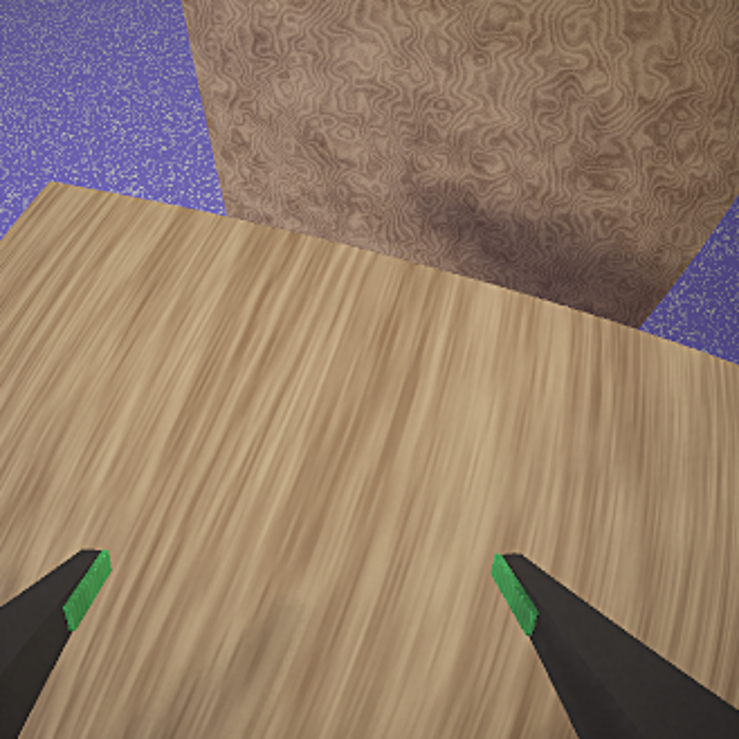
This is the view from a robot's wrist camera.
measured depth of the surface at (234, 288) (millimetres) = 246
closest between the surface at (317, 544) and the surface at (288, 272) = surface at (317, 544)
the surface at (176, 106) observed depth (millimetres) = 1334
range to the surface at (335, 257) (millimetres) = 259
depth of the surface at (84, 120) (millimetres) = 1305
point-to-point distance the surface at (288, 272)–the surface at (376, 178) (millimetres) = 284
the surface at (376, 178) z-depth (millimetres) = 493
